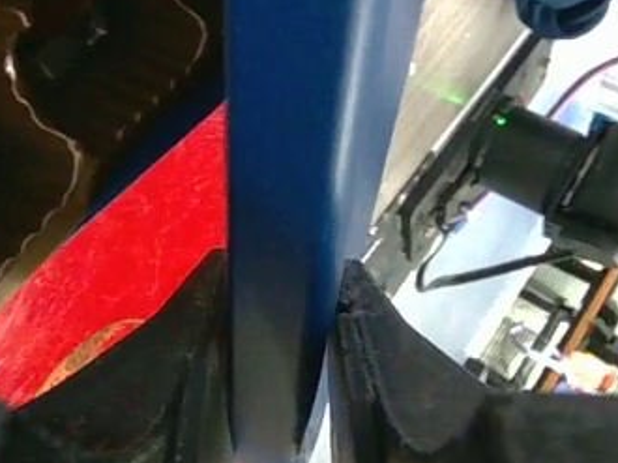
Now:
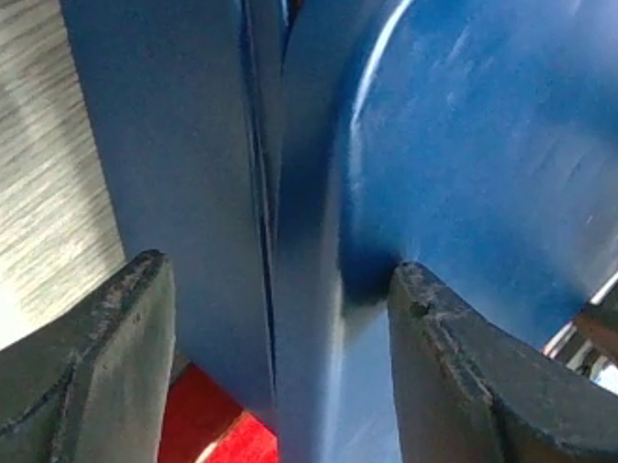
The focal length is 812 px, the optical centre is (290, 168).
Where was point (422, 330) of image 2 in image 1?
on the gripper
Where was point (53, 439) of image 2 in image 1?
on the gripper
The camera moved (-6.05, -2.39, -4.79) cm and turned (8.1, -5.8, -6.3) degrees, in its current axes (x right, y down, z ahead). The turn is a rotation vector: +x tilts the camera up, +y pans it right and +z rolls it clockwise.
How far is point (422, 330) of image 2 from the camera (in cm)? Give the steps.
Same point in image 1: it moves with the camera, so can't triangulate
Depth: about 10.3 cm
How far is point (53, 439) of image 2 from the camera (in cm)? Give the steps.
Same point in image 1: it moves with the camera, so can't triangulate
Depth: about 7.4 cm
